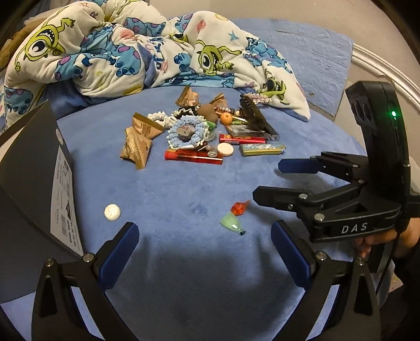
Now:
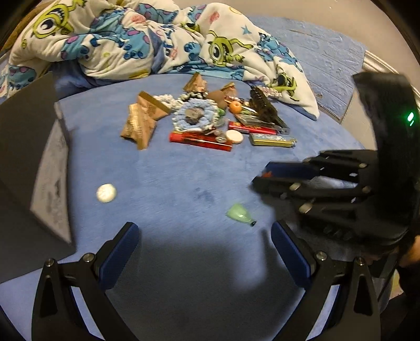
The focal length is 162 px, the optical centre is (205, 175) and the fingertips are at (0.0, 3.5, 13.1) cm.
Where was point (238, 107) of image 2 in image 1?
[228, 118]
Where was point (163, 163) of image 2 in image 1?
[160, 181]
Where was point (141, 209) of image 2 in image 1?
[143, 224]
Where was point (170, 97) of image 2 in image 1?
[163, 114]
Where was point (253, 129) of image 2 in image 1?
[243, 140]
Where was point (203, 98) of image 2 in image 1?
[194, 113]
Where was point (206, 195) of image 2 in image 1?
[200, 208]
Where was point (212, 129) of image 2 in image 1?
[204, 145]
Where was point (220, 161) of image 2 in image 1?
[212, 175]
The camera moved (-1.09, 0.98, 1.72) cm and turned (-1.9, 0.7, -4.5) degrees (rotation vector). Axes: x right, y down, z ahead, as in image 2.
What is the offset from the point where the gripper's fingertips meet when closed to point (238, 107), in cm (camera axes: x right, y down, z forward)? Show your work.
Match in image 1: (228, 118)
Lens distortion: small
With the camera's turn undone = (228, 118) rotated by (1.9, -0.7, 4.5) degrees = (231, 114)
Shift in x = 231 − 238 = -7 px, too small to triangulate
Depth ≈ 27.3 cm
Right of the camera ≈ 6.0 cm
Down from the camera ≈ -12.5 cm
Offset = (right, down, depth) − fingertips = (6.0, -12.5, 27.3) − (0.0, 3.5, 13.1) = (6.0, -16.0, 14.2) cm
Between the fingers? no
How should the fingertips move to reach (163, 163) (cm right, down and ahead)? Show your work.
Match in image 1: (160, 181)
Lens distortion: small
With the camera's turn undone = (160, 181) rotated by (1.9, -0.7, 4.5) degrees = (158, 172)
Shift in y = 172 − 163 = 9 px, too small to triangulate
Depth ≈ 17.4 cm
Right of the camera ≈ -4.7 cm
Down from the camera ≈ -1.4 cm
Offset = (right, down, depth) − fingertips = (-4.7, -1.4, 17.4) − (0.0, 3.5, 13.1) = (-4.7, -4.9, 4.3) cm
Between the fingers? no
